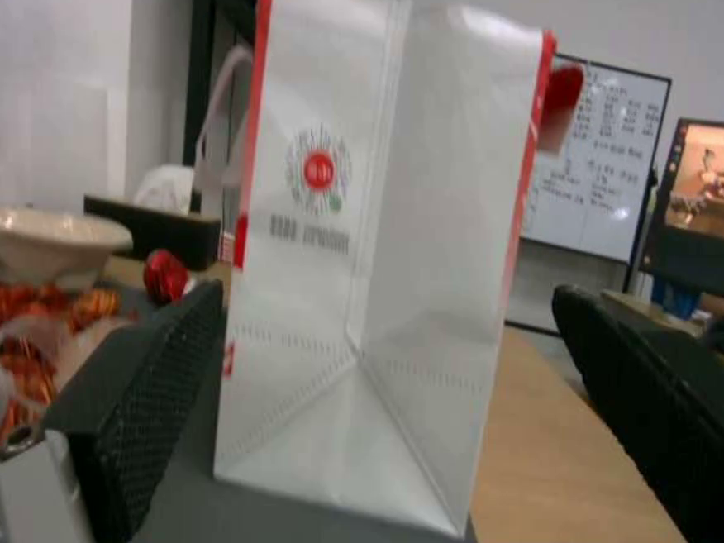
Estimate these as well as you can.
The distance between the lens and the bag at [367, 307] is 28 cm.
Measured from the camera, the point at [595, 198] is 262 cm away.
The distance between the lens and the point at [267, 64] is 26 cm.
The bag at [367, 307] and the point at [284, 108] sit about 12 cm from each other.
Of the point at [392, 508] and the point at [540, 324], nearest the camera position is the point at [392, 508].
